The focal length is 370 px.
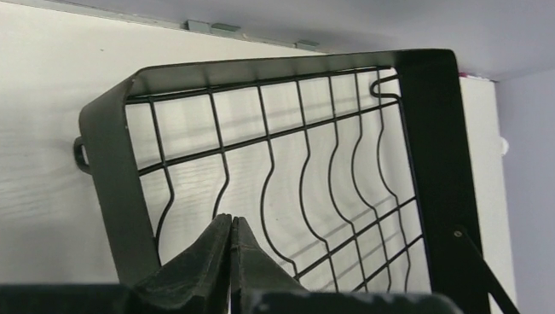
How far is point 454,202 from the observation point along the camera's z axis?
1.084 feet

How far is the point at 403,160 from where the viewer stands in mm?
386

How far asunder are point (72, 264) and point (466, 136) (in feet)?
0.995

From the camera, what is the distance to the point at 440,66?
320 mm

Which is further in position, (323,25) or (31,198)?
(323,25)

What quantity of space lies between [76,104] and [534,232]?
0.763m

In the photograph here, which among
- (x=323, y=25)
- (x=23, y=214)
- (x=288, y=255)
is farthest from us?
(x=323, y=25)

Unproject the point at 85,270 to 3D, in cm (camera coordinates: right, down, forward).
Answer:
(-8.9, 5.3, 16.0)

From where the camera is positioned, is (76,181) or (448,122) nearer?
(76,181)

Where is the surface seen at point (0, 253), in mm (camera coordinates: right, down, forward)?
(-113, 39, 137)

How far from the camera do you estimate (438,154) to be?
333 millimetres

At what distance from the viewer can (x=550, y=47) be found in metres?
0.487

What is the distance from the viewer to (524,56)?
1.699 ft

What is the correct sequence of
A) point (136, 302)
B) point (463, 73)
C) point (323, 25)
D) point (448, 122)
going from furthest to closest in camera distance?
1. point (463, 73)
2. point (448, 122)
3. point (323, 25)
4. point (136, 302)

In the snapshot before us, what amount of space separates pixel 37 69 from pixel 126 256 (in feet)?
0.303

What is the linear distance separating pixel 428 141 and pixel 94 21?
0.907 feet

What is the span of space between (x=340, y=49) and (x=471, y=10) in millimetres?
106

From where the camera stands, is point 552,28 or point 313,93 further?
point 552,28

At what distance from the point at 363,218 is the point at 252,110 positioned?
0.145 meters

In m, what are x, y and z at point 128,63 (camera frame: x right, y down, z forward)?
(-0.078, -0.049, 0.189)

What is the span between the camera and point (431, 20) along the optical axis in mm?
319

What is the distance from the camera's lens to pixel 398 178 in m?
0.374

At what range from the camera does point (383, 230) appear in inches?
13.46
